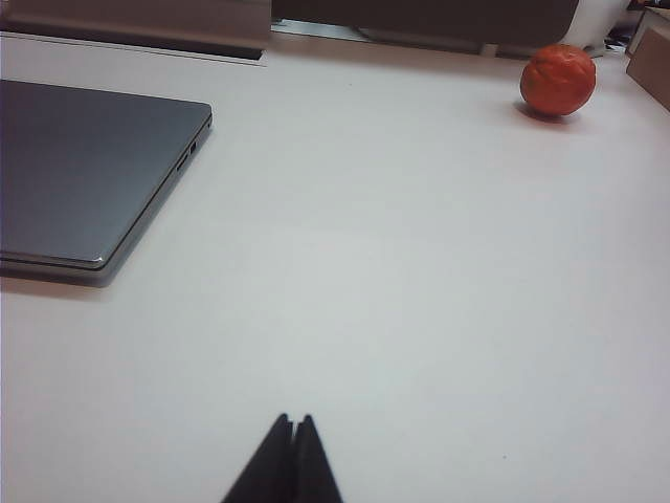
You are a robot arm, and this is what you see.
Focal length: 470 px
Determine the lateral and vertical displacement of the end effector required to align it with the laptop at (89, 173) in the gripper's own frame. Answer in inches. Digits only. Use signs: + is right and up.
(-6.7, -1.8)
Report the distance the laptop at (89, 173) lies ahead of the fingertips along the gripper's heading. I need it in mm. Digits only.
242
